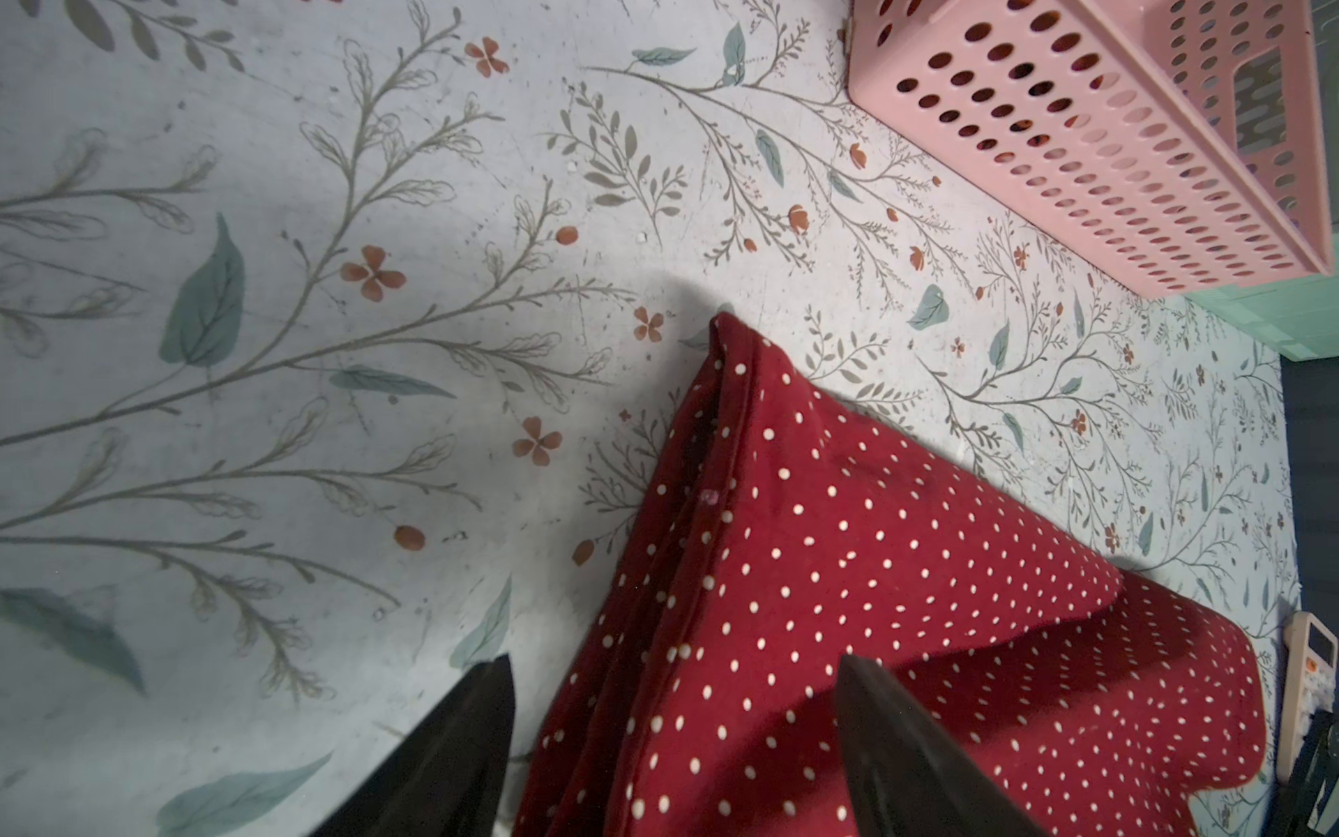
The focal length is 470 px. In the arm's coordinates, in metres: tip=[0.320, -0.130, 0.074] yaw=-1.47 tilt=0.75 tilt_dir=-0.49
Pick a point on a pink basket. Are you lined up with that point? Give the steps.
Pink basket: pixel (1127, 120)
Where the gripper would land if it went straight down: (582, 613)
Offset right in the image: about 0.221 m
Offset up in the image: about 0.187 m
Image right, in the arm's axes = (cos(yaw), sin(yaw)) = (cos(-1.47), sin(-1.47)) = (0.101, -0.995)
Image up, in the arm's axes = (-sin(yaw), cos(yaw)) = (0.995, 0.101)
Move = offset right * image right + offset up * image up = 0.221 * (0.101, -0.995) + 0.187 * (0.995, 0.101) = (0.208, -0.201) m
New position = tip + move = (0.320, -0.130) + (0.208, -0.201) = (0.528, -0.331) m
Distance to move = sqrt(0.208^2 + (-0.201)^2) = 0.289 m
Lined up (within 0.02 m)? 0.289 >= 0.02, so no
